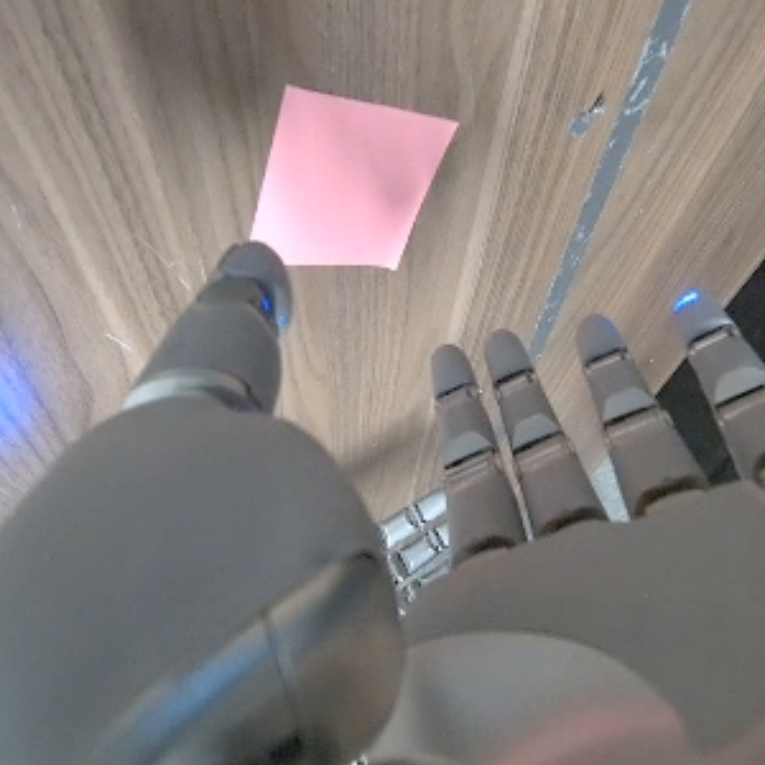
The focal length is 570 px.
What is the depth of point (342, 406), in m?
0.374
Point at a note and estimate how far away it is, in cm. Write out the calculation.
Pixel: (353, 179)
Opposite edges: (334, 264), (371, 102)
Apparent span = √((371 - 334)² + (264 - 102)²) = 166 px
Real span ≈ 7.3 cm
Depth = focal length · real span / apparent span = 570 · 7.3 / 166 = 25.1 cm
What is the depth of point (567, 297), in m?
0.403
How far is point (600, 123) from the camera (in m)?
0.281
